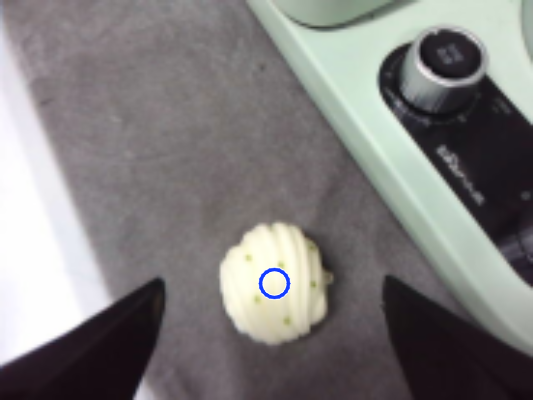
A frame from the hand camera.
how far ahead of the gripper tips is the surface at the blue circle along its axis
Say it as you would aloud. Three centimetres.
